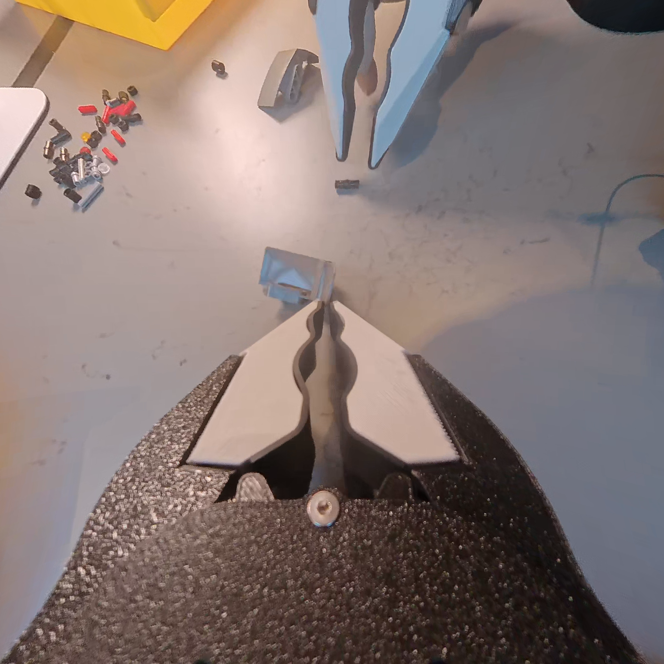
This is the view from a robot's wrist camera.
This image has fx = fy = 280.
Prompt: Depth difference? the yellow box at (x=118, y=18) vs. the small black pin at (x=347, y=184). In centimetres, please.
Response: 6.8 centimetres

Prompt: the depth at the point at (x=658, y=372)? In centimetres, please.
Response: 13.0 centimetres

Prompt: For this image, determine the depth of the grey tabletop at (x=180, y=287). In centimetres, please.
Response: 18.5 centimetres

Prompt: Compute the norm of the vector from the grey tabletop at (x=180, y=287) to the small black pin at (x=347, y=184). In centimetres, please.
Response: 12.9 centimetres

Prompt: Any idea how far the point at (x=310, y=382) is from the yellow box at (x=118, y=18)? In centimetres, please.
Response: 36.9 centimetres

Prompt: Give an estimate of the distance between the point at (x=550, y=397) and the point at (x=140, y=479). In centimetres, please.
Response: 16.4 centimetres

